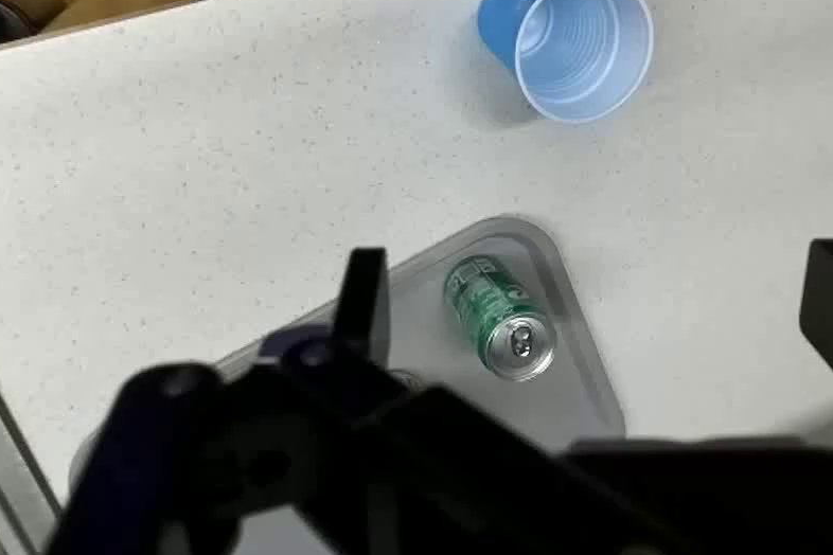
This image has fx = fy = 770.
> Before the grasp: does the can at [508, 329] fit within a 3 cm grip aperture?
No.
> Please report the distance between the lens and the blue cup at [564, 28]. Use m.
0.548 m.
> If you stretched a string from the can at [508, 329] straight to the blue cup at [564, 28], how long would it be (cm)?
21.6 cm.
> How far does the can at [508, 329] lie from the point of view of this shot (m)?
0.532 m.
